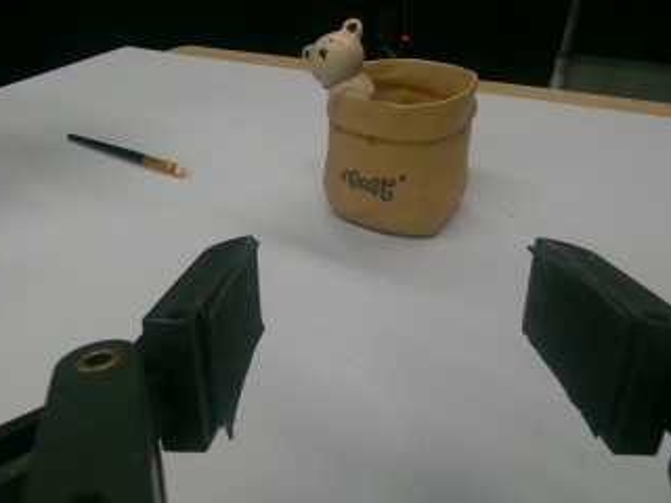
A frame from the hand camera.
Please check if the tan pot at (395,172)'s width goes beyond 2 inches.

Yes

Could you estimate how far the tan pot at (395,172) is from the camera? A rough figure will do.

23 centimetres

